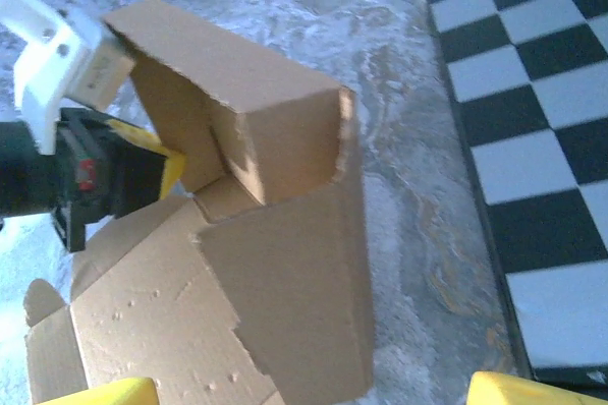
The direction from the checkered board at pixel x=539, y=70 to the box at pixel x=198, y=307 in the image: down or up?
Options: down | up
down
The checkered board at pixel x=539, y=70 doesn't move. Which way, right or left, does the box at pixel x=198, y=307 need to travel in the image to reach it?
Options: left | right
right
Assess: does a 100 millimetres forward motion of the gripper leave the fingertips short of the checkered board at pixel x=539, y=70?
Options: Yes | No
Yes
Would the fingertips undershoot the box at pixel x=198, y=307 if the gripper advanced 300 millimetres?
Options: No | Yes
No
